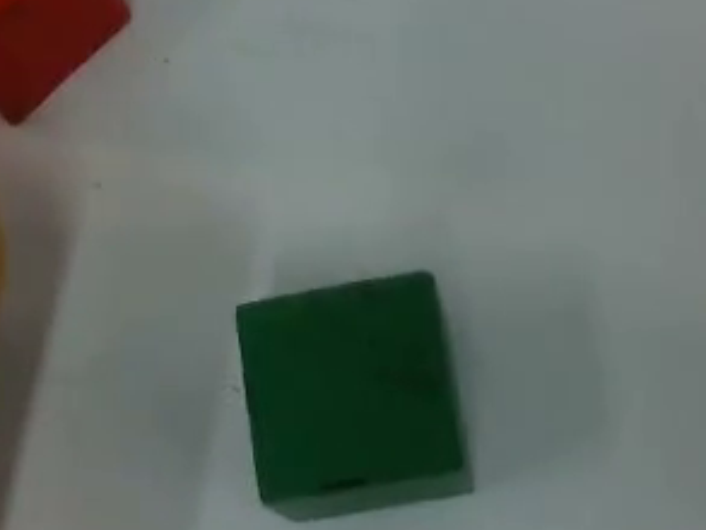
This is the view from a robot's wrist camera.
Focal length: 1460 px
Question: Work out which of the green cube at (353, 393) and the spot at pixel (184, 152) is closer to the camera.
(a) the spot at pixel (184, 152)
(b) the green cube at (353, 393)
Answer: (b)

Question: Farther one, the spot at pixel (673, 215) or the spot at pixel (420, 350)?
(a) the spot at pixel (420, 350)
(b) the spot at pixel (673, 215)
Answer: (b)

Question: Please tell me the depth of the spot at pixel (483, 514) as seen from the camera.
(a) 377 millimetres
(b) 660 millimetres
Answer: (a)

